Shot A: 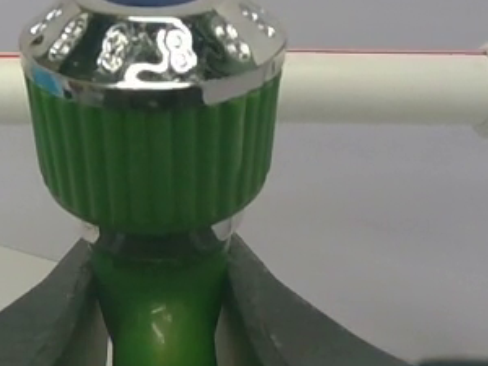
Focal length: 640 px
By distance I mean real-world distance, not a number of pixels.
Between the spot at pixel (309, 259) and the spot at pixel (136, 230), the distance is 524 mm.
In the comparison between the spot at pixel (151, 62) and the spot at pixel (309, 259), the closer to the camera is the spot at pixel (151, 62).
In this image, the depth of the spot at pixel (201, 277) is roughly 111 mm.
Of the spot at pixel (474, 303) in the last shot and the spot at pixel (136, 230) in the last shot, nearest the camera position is the spot at pixel (136, 230) in the last shot.
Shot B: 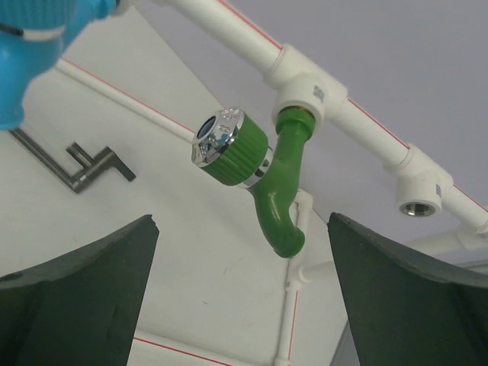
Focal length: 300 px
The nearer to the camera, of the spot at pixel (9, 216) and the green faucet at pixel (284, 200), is the green faucet at pixel (284, 200).
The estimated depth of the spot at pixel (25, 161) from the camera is 458 mm.
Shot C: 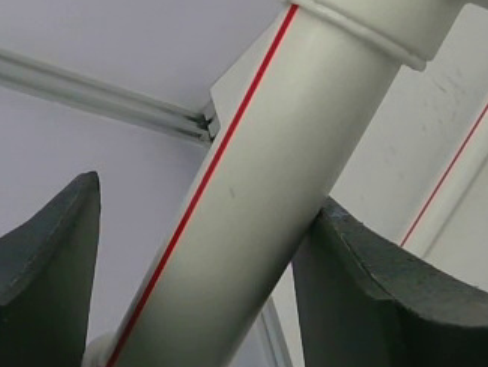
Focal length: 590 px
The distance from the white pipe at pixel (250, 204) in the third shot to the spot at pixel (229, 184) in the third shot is 5 mm.
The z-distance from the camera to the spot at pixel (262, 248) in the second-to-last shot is 636 mm.
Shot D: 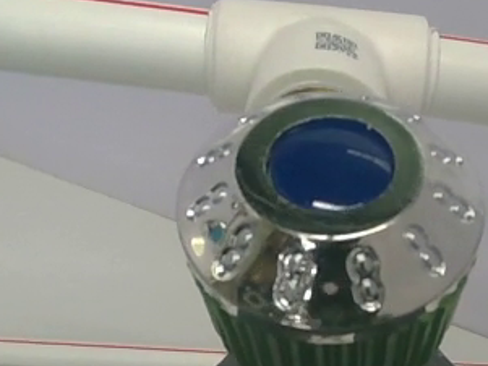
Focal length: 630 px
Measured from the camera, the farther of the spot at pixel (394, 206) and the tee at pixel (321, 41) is the tee at pixel (321, 41).
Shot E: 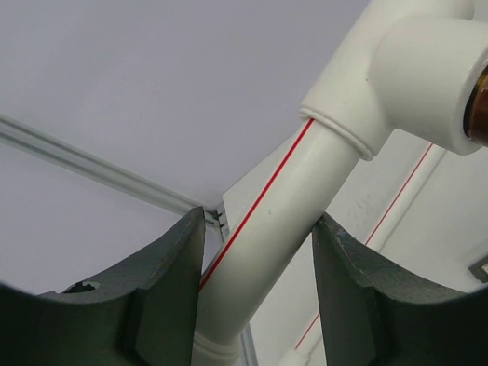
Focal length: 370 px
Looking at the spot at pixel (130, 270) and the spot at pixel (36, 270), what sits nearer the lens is the spot at pixel (130, 270).
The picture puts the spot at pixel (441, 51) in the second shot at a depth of 422 mm.
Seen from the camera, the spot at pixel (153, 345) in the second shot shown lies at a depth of 456 mm.
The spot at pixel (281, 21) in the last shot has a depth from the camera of 552 mm.
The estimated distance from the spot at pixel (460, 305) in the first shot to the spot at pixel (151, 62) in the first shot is 556 mm.
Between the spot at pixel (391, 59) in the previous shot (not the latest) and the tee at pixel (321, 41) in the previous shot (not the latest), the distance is 28 mm.
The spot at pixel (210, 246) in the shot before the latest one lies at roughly 83 mm from the camera.
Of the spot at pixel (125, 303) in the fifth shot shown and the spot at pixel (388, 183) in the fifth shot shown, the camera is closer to the spot at pixel (125, 303) in the fifth shot shown.
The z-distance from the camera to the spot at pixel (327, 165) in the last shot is 127 mm.
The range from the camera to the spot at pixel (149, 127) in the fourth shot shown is 696 mm.
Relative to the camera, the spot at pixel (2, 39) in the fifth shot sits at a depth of 479 mm.
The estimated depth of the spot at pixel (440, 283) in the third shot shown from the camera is 87 mm.
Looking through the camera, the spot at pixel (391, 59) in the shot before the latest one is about 190 mm away.
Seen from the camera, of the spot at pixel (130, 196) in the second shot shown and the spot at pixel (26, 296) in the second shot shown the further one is the spot at pixel (130, 196) in the second shot shown.
